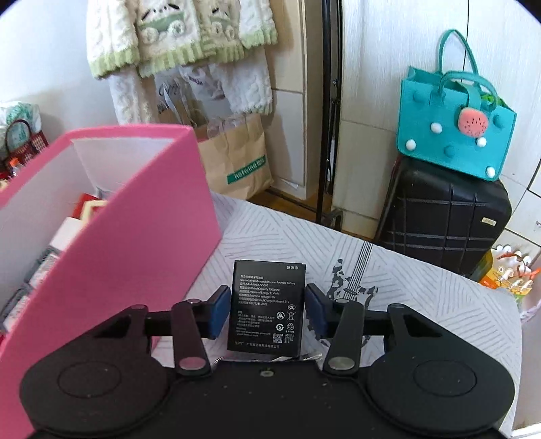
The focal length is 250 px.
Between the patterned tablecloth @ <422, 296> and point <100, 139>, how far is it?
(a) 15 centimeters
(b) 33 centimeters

(b)

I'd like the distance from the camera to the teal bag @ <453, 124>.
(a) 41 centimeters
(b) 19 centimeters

(a)

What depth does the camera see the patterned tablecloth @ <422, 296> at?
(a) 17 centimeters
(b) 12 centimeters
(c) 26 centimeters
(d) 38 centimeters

(a)

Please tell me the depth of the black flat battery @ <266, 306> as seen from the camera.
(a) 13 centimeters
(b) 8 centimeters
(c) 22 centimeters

(a)

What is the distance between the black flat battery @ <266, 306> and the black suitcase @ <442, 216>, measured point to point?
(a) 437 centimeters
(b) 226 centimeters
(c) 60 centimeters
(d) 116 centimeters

(c)

